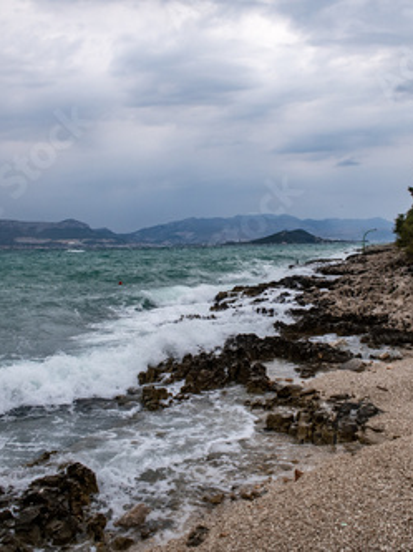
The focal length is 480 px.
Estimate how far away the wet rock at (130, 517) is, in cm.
513.3
